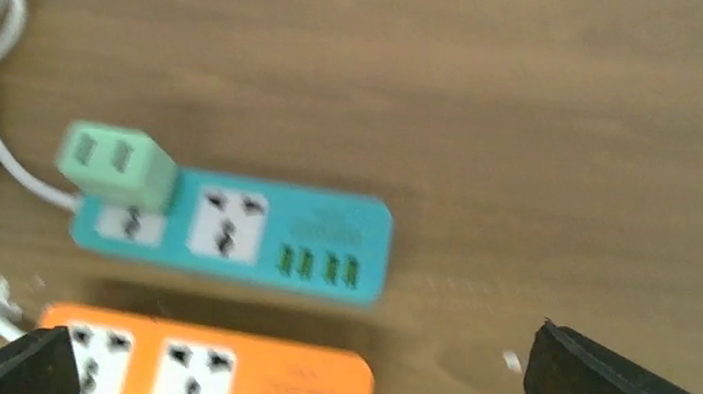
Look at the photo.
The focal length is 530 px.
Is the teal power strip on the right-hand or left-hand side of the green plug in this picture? Right
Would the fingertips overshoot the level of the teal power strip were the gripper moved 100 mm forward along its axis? No
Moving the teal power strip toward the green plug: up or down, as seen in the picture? Up
